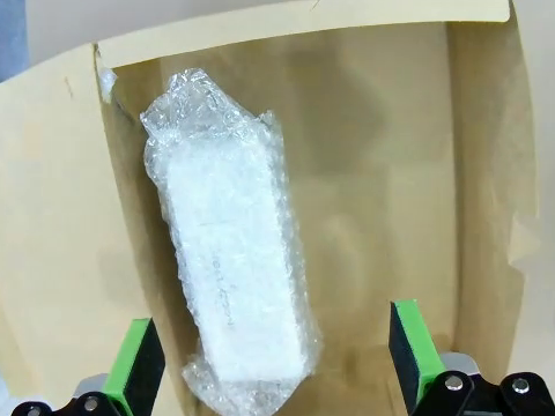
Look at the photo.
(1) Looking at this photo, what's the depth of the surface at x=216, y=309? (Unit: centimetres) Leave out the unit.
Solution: 19.8
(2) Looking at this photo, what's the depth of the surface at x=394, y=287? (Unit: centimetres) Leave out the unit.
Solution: 27.9
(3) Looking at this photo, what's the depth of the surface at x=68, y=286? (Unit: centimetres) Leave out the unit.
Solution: 20.4
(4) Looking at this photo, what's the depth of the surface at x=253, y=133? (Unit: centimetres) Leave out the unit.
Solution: 17.9
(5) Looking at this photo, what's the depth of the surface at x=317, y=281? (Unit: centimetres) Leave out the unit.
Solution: 27.9
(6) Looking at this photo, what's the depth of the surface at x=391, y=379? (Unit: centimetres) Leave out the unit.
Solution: 26.7
